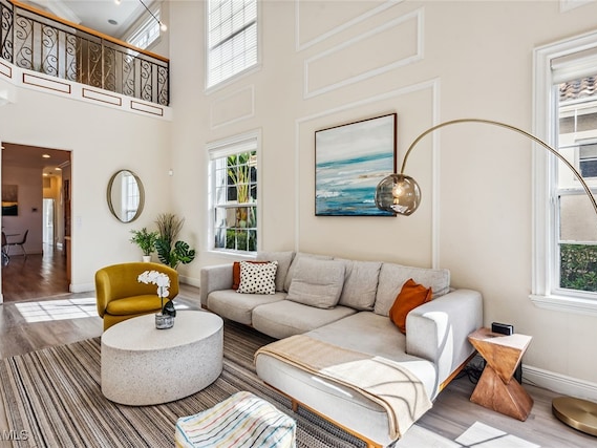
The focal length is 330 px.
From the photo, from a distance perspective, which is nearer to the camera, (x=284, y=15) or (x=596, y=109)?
(x=596, y=109)

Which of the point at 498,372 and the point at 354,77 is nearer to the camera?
the point at 498,372

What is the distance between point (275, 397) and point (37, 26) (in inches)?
383

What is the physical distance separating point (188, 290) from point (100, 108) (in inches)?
138

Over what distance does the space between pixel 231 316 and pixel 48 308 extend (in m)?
2.93

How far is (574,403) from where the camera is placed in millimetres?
2136

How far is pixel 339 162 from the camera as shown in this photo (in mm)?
3659

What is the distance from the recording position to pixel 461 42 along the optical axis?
2.81 metres

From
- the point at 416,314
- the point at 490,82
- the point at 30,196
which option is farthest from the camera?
the point at 30,196

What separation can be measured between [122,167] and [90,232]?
1276 mm

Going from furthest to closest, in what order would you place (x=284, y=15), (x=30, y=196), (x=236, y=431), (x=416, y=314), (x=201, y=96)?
(x=30, y=196)
(x=201, y=96)
(x=284, y=15)
(x=416, y=314)
(x=236, y=431)

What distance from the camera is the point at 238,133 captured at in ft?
16.2

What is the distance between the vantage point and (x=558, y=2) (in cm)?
236

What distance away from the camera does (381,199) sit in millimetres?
2229

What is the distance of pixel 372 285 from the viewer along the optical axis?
3037mm

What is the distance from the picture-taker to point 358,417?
1584 millimetres

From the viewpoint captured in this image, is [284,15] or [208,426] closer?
[208,426]

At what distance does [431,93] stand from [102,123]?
17.5ft

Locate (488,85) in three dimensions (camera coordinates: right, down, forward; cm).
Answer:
(155, -113, 269)

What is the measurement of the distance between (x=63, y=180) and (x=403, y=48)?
7.94m

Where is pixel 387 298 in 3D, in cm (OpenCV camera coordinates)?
(78, 65, 287)

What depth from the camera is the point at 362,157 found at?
3.45 m

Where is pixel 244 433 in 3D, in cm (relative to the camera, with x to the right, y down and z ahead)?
(-23, 89, 137)
